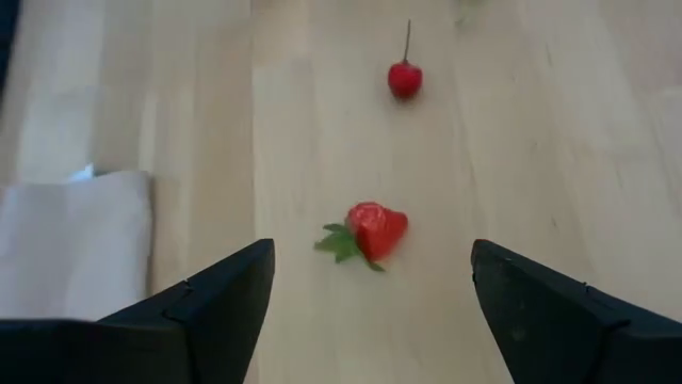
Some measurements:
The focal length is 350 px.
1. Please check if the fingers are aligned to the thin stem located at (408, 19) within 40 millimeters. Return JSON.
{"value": false}
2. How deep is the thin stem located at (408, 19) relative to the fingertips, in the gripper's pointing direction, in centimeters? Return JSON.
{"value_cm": 17.9}
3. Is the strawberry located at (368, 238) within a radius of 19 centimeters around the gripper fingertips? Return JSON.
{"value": true}
